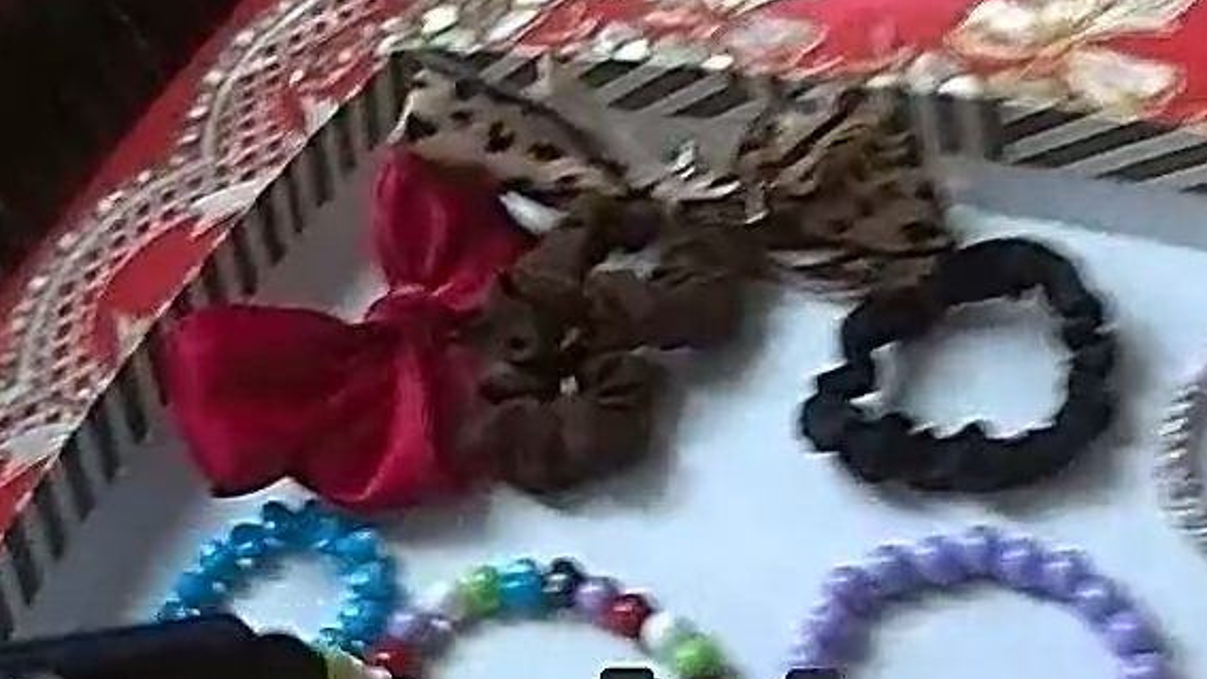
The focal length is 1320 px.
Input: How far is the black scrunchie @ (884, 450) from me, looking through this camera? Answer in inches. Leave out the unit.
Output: 10.6
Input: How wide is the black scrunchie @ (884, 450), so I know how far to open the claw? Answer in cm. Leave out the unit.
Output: 6.5
